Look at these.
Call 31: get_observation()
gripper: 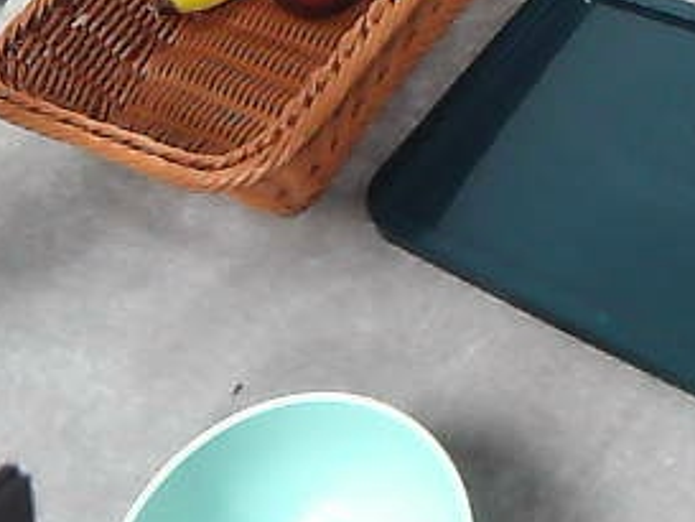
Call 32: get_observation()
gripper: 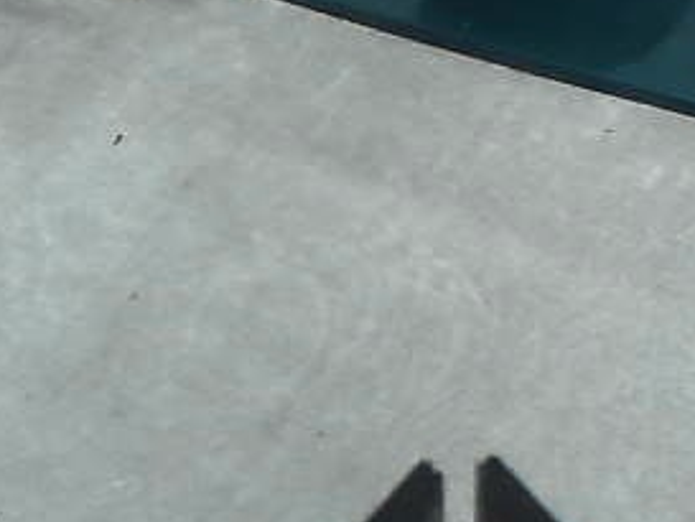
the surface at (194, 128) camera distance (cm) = 46
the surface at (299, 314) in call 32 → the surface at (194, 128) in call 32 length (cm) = 10
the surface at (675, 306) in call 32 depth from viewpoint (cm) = 35
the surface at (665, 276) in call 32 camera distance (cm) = 36
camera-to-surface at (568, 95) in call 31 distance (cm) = 49
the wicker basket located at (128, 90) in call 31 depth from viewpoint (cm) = 58
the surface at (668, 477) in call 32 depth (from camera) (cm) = 33
